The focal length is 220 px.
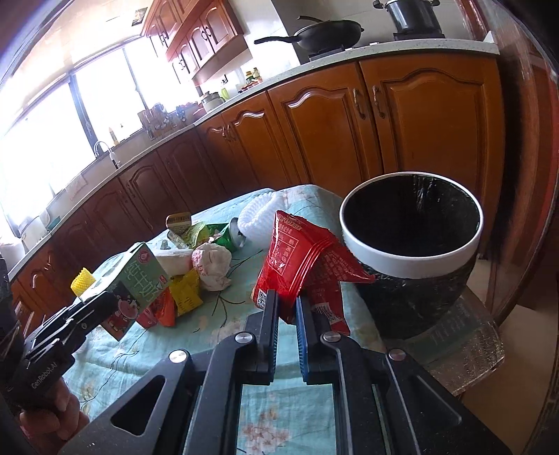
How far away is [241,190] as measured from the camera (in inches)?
60.16

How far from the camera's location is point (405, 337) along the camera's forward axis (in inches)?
11.31

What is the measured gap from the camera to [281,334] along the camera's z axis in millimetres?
192

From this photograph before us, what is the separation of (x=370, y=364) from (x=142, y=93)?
7.935ft

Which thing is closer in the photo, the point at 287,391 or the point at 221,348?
the point at 221,348

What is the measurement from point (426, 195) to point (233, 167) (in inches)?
51.19

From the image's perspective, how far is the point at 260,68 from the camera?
995 millimetres

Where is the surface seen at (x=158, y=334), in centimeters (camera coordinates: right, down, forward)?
(-17.7, 13.3, 24.6)

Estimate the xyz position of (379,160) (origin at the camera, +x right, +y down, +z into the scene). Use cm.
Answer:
(33.9, -28.5, 67.4)

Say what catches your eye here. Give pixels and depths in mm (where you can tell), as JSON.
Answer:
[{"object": "bin", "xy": [412, 259], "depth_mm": 177}, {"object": "crumpled red snack wrapper", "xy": [300, 259], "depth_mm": 113}, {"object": "green can", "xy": [231, 238], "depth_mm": 307}, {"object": "white foam net", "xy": [259, 214]}]

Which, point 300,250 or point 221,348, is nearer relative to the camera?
point 221,348

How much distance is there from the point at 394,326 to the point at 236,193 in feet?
5.009

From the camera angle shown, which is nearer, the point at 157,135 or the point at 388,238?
the point at 388,238

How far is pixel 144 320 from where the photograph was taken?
25.2 cm

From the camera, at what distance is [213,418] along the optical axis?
0.126 ft

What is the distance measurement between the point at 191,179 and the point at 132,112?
1043mm

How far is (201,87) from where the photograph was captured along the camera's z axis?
176.6cm

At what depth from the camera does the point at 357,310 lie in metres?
0.189
